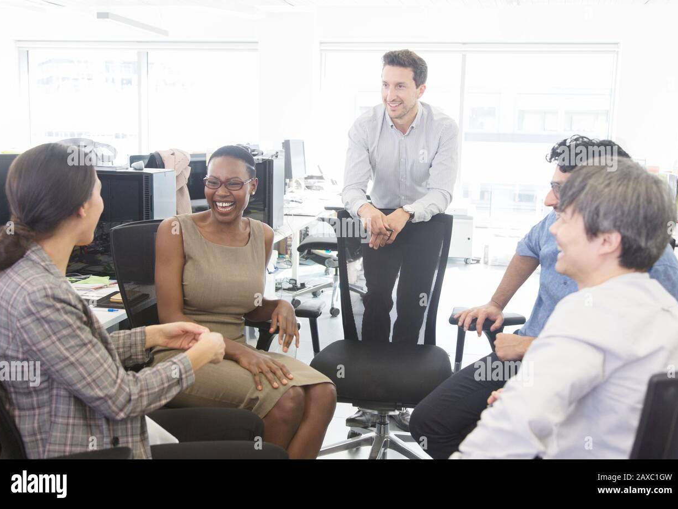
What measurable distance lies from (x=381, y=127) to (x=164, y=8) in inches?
246

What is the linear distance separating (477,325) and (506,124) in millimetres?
6236

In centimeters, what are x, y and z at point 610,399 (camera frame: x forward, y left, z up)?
(105, -46, -24)

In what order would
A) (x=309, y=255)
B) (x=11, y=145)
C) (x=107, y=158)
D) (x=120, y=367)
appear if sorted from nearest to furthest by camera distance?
(x=120, y=367), (x=107, y=158), (x=309, y=255), (x=11, y=145)

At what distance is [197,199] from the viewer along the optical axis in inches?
156

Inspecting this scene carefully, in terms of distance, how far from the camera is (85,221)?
54.2 inches

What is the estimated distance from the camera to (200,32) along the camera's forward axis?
8.02 metres

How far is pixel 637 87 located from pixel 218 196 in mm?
6464

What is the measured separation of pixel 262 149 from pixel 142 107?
3.36 m

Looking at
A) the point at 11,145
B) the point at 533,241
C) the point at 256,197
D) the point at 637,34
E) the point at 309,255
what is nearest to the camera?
the point at 533,241

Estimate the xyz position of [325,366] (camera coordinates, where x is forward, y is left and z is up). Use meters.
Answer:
(2.21, 0.05, -0.40)

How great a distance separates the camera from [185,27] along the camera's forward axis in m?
8.03

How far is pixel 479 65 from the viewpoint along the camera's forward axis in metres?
7.72

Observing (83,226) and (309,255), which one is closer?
(83,226)

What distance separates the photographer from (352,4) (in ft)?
23.7

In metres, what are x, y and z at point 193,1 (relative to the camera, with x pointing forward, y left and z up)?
(6.07, 1.41, 2.46)

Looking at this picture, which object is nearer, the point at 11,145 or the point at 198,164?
the point at 198,164

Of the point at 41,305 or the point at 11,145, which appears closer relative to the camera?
the point at 41,305

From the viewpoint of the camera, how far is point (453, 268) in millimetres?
6398

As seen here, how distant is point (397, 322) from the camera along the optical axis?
8.06 feet

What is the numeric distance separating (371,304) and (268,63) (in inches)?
234

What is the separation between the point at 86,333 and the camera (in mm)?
1231
